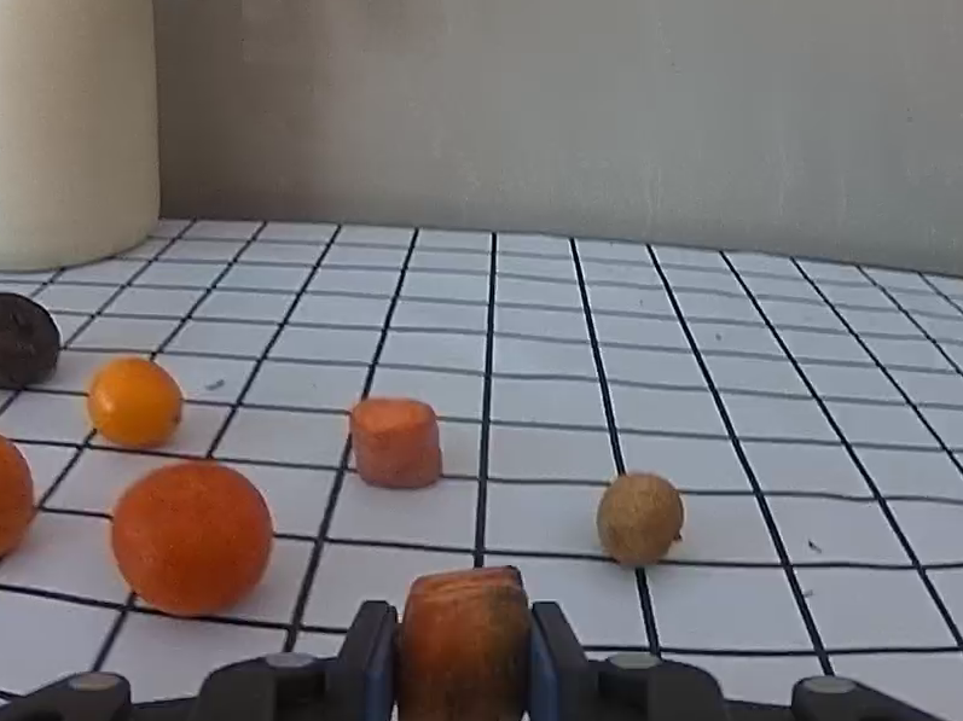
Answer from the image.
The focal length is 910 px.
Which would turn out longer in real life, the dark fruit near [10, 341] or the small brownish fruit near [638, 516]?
dark fruit
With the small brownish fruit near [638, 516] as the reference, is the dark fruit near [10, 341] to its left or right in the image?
left
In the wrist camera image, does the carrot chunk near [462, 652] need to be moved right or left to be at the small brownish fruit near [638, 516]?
right
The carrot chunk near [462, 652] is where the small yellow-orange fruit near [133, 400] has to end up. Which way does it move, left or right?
right
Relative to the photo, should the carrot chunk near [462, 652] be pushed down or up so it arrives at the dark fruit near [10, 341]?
up
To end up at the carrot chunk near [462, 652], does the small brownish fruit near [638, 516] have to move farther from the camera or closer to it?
closer
